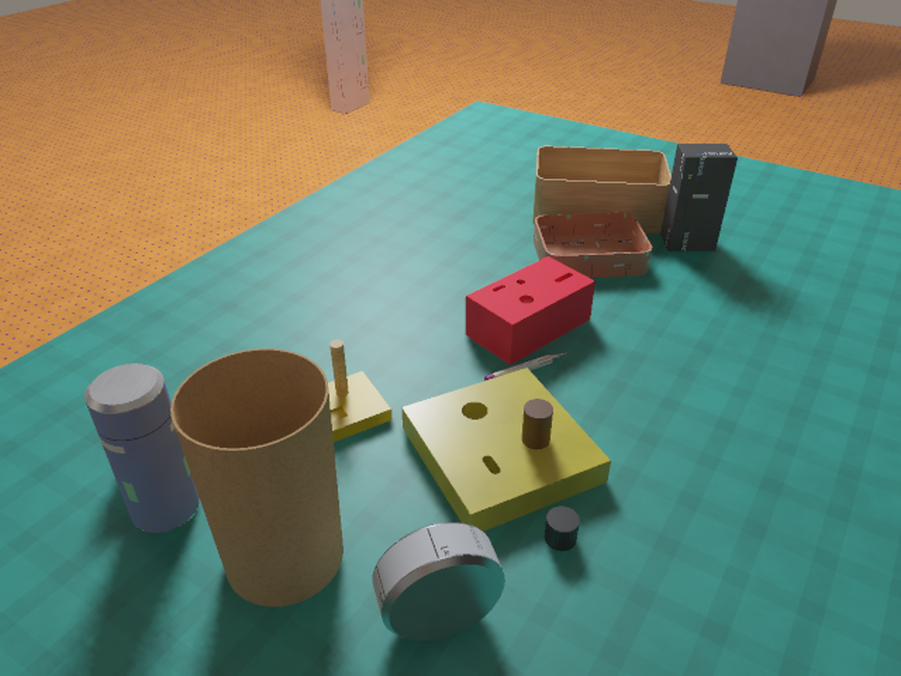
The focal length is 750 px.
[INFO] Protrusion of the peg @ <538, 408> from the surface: 3.5 centimeters
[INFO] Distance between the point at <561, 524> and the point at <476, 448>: 9.9 centimeters
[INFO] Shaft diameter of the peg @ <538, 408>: 2.4 centimeters
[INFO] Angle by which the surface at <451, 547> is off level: 10 deg
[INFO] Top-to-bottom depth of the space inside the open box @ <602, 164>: 6.7 centimeters
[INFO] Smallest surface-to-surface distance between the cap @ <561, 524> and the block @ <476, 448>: 2.0 centimeters
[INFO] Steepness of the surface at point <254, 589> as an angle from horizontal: 88 deg
